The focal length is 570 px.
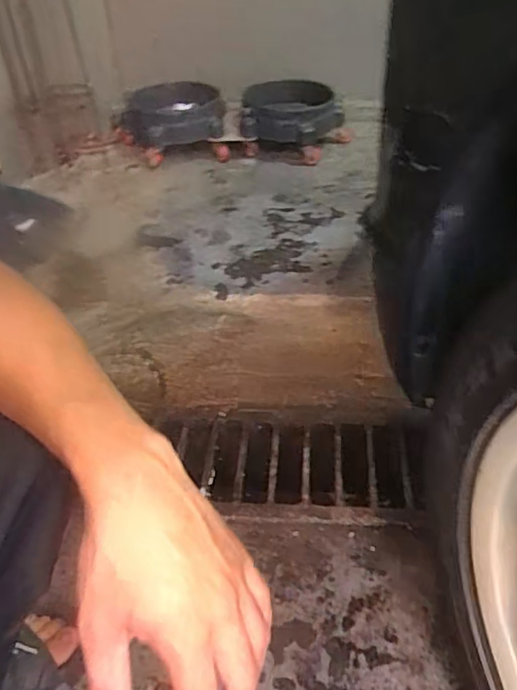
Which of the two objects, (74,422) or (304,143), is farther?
(304,143)

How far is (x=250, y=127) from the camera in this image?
1665 millimetres

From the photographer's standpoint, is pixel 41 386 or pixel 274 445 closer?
pixel 41 386

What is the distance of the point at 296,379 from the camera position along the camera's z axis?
3.335 feet

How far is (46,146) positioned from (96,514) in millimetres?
1560

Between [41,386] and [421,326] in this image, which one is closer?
[41,386]

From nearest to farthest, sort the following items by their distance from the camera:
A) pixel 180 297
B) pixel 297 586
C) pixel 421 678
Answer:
pixel 421 678 < pixel 297 586 < pixel 180 297

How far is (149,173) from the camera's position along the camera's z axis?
1.675 meters

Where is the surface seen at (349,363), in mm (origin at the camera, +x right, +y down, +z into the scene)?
(167, 34, 1038)

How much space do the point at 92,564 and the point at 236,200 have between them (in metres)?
1.307

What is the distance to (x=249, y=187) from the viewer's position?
1.559 m

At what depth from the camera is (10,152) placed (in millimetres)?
1630

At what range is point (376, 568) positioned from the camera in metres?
0.748

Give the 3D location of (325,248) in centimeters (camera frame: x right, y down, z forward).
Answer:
(16.0, -23.1, 134.2)

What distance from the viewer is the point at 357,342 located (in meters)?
1.085

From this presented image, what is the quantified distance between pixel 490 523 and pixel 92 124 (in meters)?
1.466

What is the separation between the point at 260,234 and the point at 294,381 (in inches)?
19.78

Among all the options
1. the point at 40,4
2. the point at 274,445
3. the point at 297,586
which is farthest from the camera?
the point at 40,4

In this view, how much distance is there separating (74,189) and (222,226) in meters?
0.480

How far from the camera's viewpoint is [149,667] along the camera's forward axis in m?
0.660

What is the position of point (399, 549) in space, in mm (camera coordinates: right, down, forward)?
(188, 271, 763)

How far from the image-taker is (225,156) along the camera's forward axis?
172.7cm

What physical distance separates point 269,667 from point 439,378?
1.280ft
